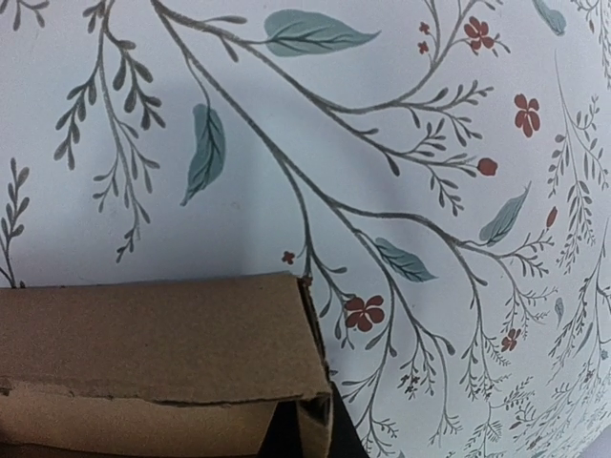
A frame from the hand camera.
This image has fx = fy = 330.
Input: distance the spot at pixel (59, 249) and the spot at pixel (517, 125)
A) 161 mm B) 74 mm
Output: A
Input: Quick one: depth of the spot at pixel (115, 347)?
A) 125 mm B) 62 mm
Output: B
Input: How far is the spot at pixel (59, 249) from me, looking through this camera?
A) 48 mm B) 132 mm C) 219 mm D) 80 mm
Output: D
Input: What's the spatial distance between the spot at pixel (90, 163) and the spot at pixel (115, 347)?
A) 50 mm B) 29 mm
Output: A
Input: How far from the camera would you say the spot at pixel (377, 283) is?
A) 58 mm B) 104 mm
Output: B
